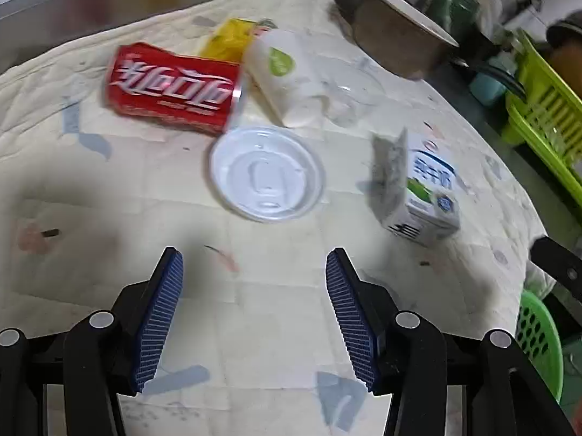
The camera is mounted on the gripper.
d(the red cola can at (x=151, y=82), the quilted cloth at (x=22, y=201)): 13.5 cm
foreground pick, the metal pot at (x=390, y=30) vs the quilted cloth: The quilted cloth
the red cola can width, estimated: 5.4 cm
